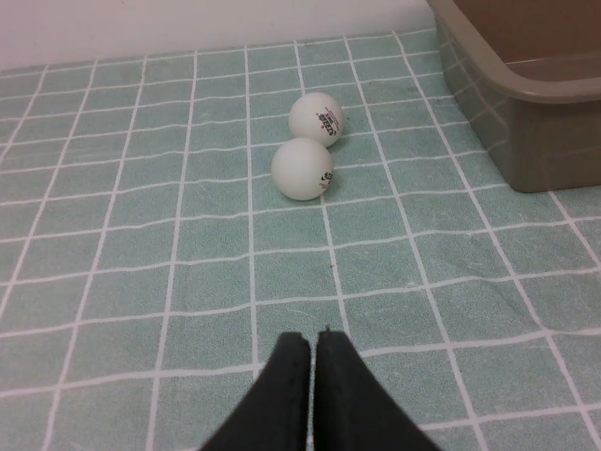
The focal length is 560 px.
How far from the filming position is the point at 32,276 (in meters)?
0.333

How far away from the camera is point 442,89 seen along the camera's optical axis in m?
0.469

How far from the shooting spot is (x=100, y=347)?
0.953 ft

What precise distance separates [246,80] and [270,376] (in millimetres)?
441

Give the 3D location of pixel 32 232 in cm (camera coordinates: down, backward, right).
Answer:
(0.4, -36.4, -17.2)

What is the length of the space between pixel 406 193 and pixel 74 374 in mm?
224

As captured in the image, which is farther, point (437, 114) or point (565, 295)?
point (437, 114)

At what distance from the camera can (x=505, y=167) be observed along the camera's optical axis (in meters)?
0.360

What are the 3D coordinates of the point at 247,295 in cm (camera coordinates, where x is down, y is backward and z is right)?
(3.9, -31.2, -2.9)

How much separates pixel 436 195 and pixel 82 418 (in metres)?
0.243

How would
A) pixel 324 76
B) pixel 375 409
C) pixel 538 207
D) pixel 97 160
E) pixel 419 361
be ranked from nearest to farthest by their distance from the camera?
1. pixel 375 409
2. pixel 419 361
3. pixel 538 207
4. pixel 97 160
5. pixel 324 76

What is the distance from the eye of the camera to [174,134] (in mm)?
443

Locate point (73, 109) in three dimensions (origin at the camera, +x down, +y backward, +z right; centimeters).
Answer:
(-9.9, -48.5, -19.3)

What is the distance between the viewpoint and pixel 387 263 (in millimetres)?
324

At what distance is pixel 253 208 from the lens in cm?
36.9

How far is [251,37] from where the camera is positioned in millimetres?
559

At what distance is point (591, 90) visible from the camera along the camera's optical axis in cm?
28.9

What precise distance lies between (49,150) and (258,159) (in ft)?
0.539

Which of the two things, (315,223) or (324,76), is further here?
(324,76)

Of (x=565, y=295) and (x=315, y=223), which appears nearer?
(x=565, y=295)

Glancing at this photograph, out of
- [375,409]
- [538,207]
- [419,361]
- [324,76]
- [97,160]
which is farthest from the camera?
[324,76]

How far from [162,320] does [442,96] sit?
0.957 ft

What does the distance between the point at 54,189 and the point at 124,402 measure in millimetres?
193
